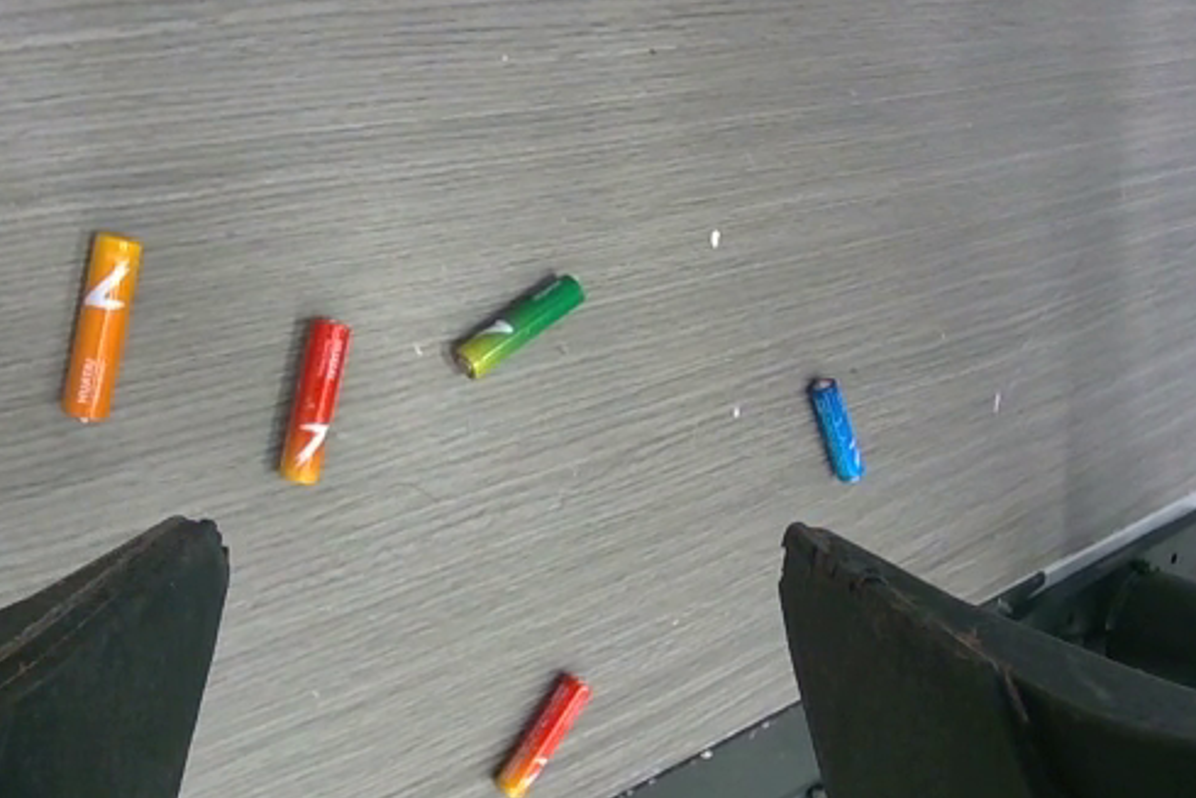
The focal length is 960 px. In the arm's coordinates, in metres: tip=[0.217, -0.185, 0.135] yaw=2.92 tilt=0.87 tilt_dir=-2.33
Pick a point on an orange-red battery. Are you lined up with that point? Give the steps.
Orange-red battery: pixel (301, 467)
Where the gripper would land if lowered vertically: (263, 429)
Gap right in the picture ≈ 0.006 m
Gap up in the picture ≈ -0.009 m
Picture right, in the arm's axes = (cos(yaw), sin(yaw)) = (cos(2.92), sin(2.92)) = (-0.976, 0.220)
Picture up, in the arm's axes = (-sin(yaw), cos(yaw)) = (-0.220, -0.976)
Move = gap right · picture right + gap up · picture up = 0.006 · (-0.976, 0.220) + (-0.009) · (-0.220, -0.976) = (-0.004, 0.010) m
Target = tip + move = (0.217, -0.185) + (-0.004, 0.010) = (0.213, -0.175) m
Distance to move = √((-0.004)² + 0.010²) = 0.011 m
Lined up (within 0.02 m)? 0.011 < 0.02, so yes
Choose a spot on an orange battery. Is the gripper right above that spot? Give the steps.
Orange battery: pixel (115, 257)
Where the gripper would land if lowered vertically: (263, 429)
Gap right in the picture ≈ -0.036 m
Gap up in the picture ≈ 0.044 m
Picture right, in the arm's axes = (cos(yaw), sin(yaw)) = (cos(2.92), sin(2.92)) = (-0.976, 0.220)
Picture up, in the arm's axes = (-sin(yaw), cos(yaw)) = (-0.220, -0.976)
Move = gap right · picture right + gap up · picture up = -0.036 · (-0.976, 0.220) + 0.044 · (-0.220, -0.976) = (0.025, -0.051) m
Target = tip + move = (0.217, -0.185) + (0.025, -0.051) = (0.242, -0.236) m
Distance to move = √(0.025² + (-0.051)²) = 0.057 m
Lined up (within 0.02 m)? 0.057 ≥ 0.02, so no
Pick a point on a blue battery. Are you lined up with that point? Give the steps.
Blue battery: pixel (826, 394)
Where the gripper would land if lowered vertically: (263, 429)
Gap right in the picture ≈ 0.207 m
Gap up in the picture ≈ -0.004 m
Picture right, in the arm's axes = (cos(yaw), sin(yaw)) = (cos(2.92), sin(2.92)) = (-0.976, 0.220)
Picture up, in the arm's axes = (-sin(yaw), cos(yaw)) = (-0.220, -0.976)
Move = gap right · picture right + gap up · picture up = 0.207 · (-0.976, 0.220) + (-0.004) · (-0.220, -0.976) = (-0.201, 0.049) m
Target = tip + move = (0.217, -0.185) + (-0.201, 0.049) = (0.016, -0.136) m
Distance to move = √((-0.201)² + 0.049²) = 0.207 m
Lined up (within 0.02 m)? 0.207 ≥ 0.02, so no
